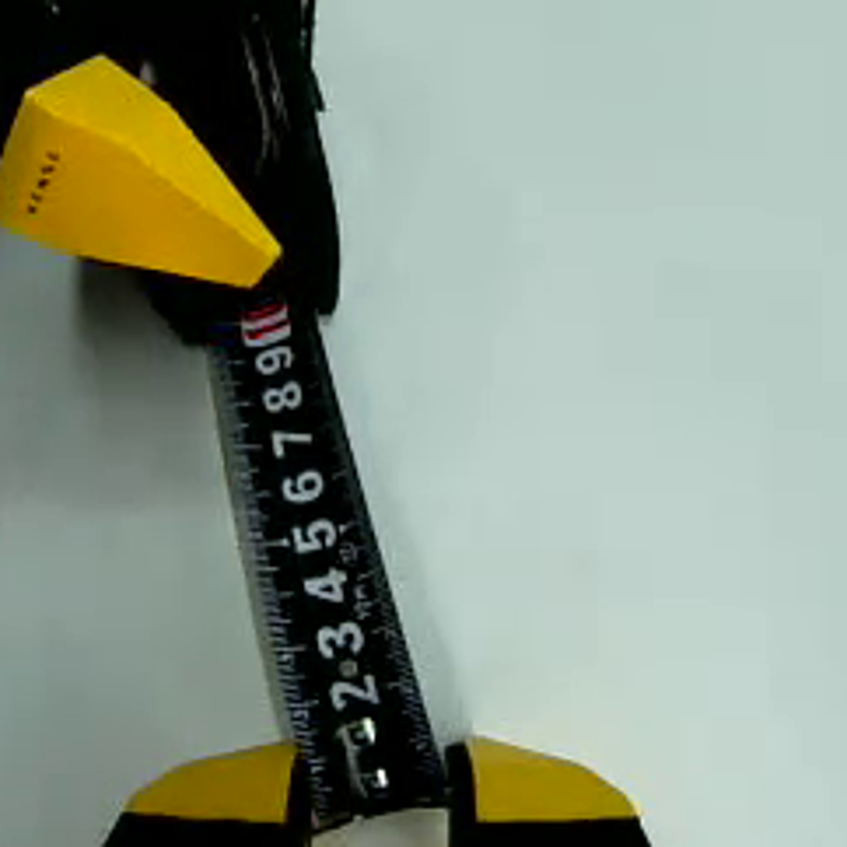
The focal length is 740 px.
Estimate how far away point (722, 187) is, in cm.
17.5
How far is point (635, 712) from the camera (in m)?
0.124
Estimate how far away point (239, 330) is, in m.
0.147
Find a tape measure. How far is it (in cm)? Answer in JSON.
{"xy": [341, 659], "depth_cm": 11.2}
